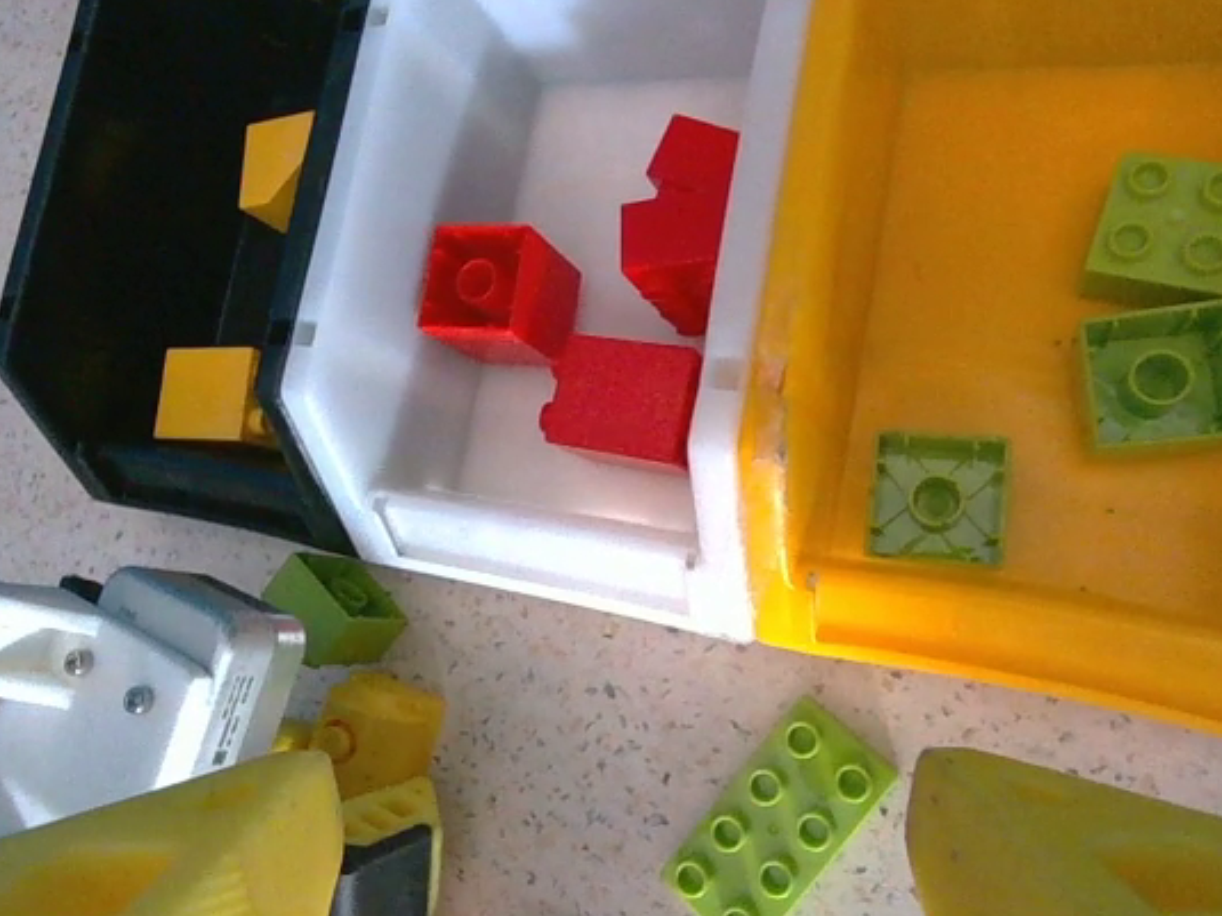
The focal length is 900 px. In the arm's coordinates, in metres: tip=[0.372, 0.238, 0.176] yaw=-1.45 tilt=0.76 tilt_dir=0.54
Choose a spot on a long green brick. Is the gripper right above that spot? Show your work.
Long green brick: pixel (784, 825)
Where the gripper would land: (832, 717)
Offset right in the picture ≈ -0.013 m
Offset up in the picture ≈ -0.028 m
Picture right, in the arm's axes = (cos(yaw), sin(yaw)) = (cos(-1.45), sin(-1.45)) = (0.121, -0.993)
Picture up, in the arm's axes = (-sin(yaw), cos(yaw)) = (0.993, 0.121)
Move = offset right × picture right + offset up × picture up = -0.013 × (0.121, -0.993) + (-0.028) × (0.993, 0.121) = (-0.029, 0.010) m
Goal = tip + move = (0.372, 0.238) + (-0.029, 0.010) = (0.343, 0.248) m
Length of the move = √((-0.029)² + 0.010²) = 0.031 m
Lined up (within 0.02 m)? 0.031 ≥ 0.02, so no
